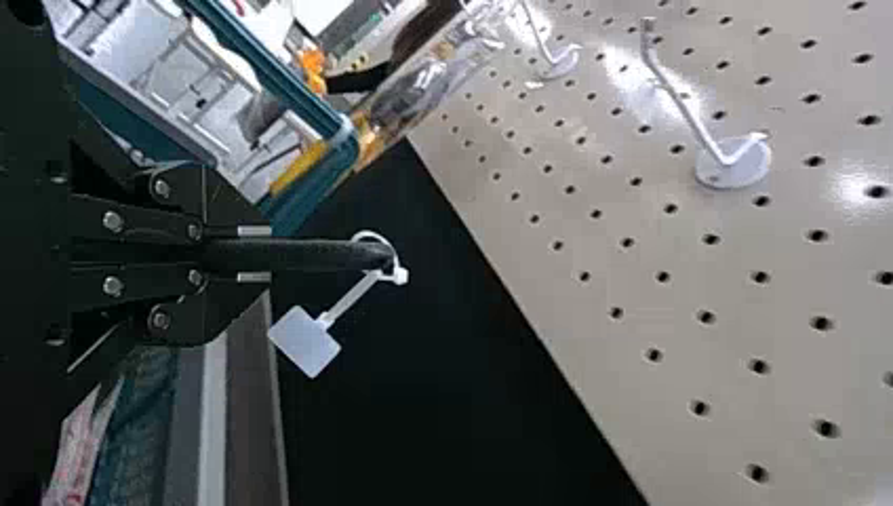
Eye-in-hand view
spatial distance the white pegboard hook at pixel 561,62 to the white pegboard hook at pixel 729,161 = 177 mm
